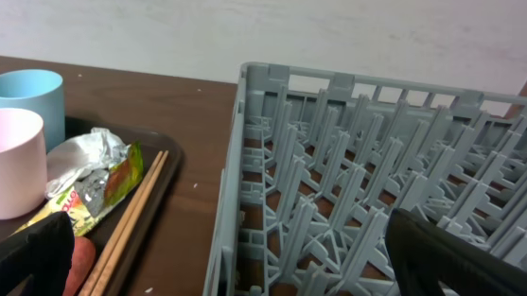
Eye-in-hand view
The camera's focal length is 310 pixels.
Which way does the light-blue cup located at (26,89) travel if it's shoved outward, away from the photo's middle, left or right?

left

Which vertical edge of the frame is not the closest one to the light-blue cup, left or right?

right

